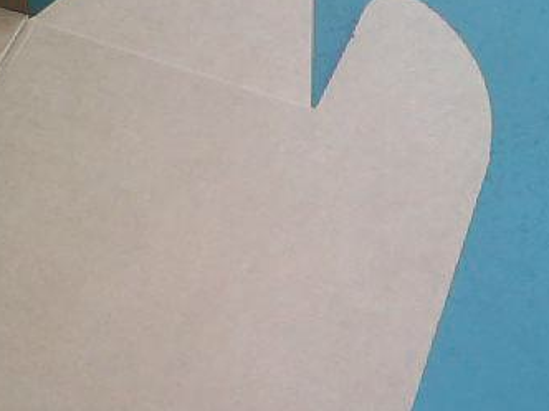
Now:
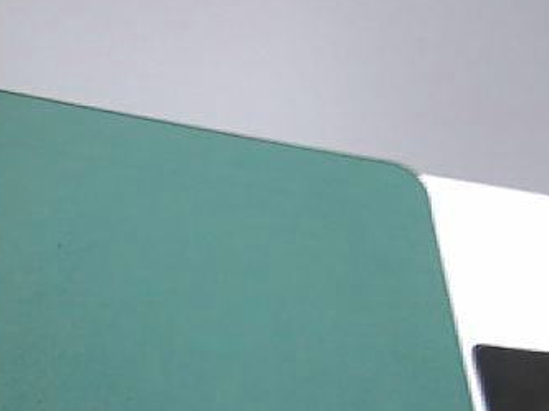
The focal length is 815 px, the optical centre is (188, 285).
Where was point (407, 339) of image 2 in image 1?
out of view
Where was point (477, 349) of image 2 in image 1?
out of view
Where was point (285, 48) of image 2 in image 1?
out of view
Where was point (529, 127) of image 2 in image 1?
out of view
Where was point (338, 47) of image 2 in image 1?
out of view
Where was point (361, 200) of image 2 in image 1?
out of view
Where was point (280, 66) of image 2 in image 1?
out of view
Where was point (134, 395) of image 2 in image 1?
out of view
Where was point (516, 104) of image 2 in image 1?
out of view
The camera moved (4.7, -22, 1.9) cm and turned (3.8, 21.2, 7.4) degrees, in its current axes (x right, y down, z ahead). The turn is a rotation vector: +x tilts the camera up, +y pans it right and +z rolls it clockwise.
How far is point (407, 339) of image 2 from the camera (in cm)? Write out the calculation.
Match in image 1: out of view, so can't triangulate
Depth ~ 62.3 cm
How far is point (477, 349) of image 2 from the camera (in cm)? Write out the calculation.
Match in image 1: out of view, so can't triangulate
Depth ~ 79.6 cm
